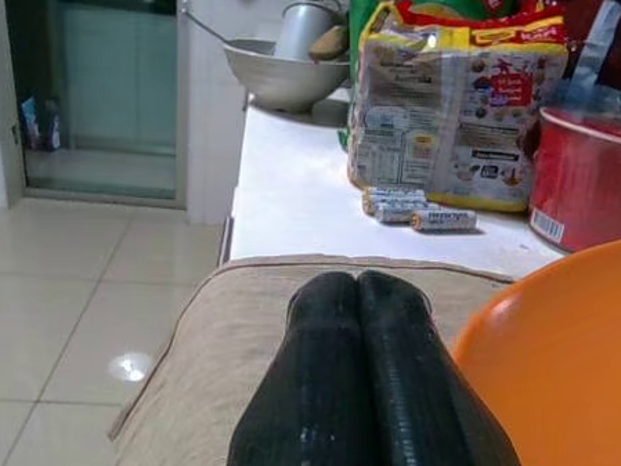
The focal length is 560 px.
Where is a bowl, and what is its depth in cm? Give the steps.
Pixel: (284, 83)
Edge pixels: (230, 64), (332, 91)
Size in pixels = √((332 − 230)² + (91 − 64)²) = 106 px
Physical size ≈ 11.9 cm
Depth = focal length × physical size / size in pixels = 560 × 11.9 / 106 = 62.9 cm
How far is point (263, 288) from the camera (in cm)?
28.7
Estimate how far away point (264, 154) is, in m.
0.50
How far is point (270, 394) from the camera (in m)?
0.07
